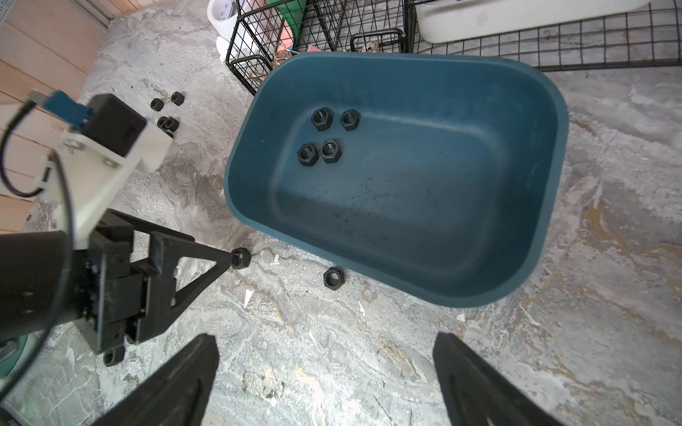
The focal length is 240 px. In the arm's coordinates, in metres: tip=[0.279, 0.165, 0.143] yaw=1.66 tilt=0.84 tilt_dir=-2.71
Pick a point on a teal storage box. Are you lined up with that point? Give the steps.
Teal storage box: pixel (480, 206)
Going straight down, the gripper lands at: (381, 317)
Gap right in the image ≈ 0.090 m
Gap up in the image ≈ 0.087 m
Image right, in the arm's axes = (cos(yaw), sin(yaw)) = (cos(1.66), sin(1.66)) = (-0.089, 0.996)
Image up, in the arm's axes = (-sin(yaw), cos(yaw)) = (-0.996, -0.089)
Move = gap right × image right + gap up × image up = 0.090 × (-0.089, 0.996) + 0.087 × (-0.996, -0.089) = (-0.095, 0.082) m
New position = tip + move = (0.279, 0.165) + (-0.095, 0.082) = (0.184, 0.247) m
Length of the move = √((-0.095)² + 0.082²) = 0.125 m
Lined up (within 0.02 m)? 0.125 ≥ 0.02, so no
